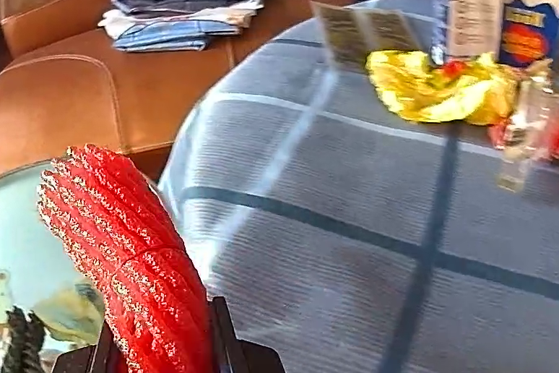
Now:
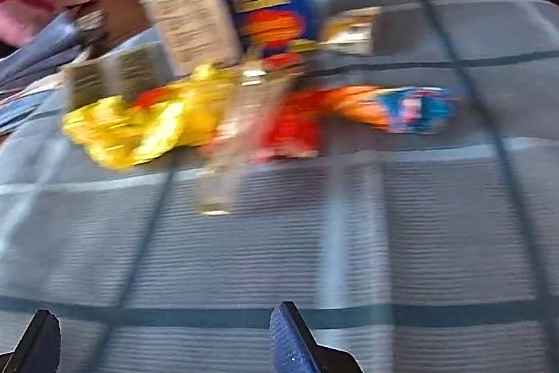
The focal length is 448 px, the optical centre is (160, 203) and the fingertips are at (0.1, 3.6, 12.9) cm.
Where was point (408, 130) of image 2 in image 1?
out of view
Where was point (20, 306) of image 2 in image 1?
[323, 223]
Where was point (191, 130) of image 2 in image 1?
[485, 110]
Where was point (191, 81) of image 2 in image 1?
[480, 65]
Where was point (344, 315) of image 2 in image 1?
out of view
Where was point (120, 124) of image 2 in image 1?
[422, 80]
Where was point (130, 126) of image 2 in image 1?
[428, 84]
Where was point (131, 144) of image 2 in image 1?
[421, 101]
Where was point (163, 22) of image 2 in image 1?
[455, 3]
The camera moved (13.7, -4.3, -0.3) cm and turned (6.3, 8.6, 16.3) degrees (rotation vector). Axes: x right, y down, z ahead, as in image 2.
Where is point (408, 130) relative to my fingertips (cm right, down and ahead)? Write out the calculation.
Same point in image 1: out of view, so can't triangulate
Estimated depth ≈ 23.3 cm
Right of the camera ≈ 14.7 cm
Down from the camera ≈ -4.3 cm
From the fingertips = (right, down, depth) - fingertips = (14.7, -4.3, 23.3) - (0.1, 3.6, 12.9) = (14.6, -7.9, 10.4) cm
Would closing now pinch that exact spot? no
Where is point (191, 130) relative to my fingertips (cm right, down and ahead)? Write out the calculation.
Same point in image 1: (485, 110)
Lens distortion: too large to triangulate
Estimated depth ≈ 27.4 cm
Right of the camera = (x - centre x) × depth / focal length = (191 - 160) × 27.4 / 448 = 1.9 cm
Down from the camera = (y - centre y) × depth / focal length = (130 - 203) × 27.4 / 448 = -4.5 cm
From the fingertips = (right, down, depth) - fingertips = (1.9, -4.5, 27.4) - (0.1, 3.6, 12.9) = (1.8, -8.1, 14.5) cm
Would closing now pinch that exact spot? no
